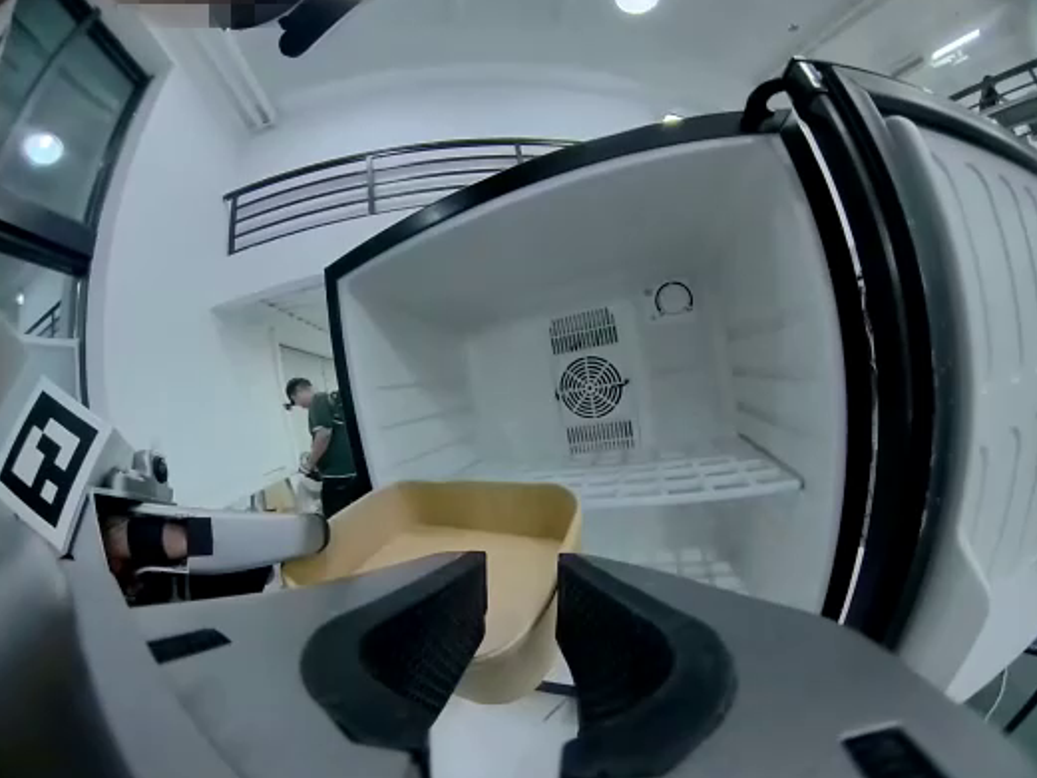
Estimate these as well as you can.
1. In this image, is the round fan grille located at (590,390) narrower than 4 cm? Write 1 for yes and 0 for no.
0
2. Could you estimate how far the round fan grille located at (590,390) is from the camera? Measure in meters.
0.382 m
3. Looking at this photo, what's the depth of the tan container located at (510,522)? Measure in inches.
7.1 in
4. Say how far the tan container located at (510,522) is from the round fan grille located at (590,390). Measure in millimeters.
243 mm
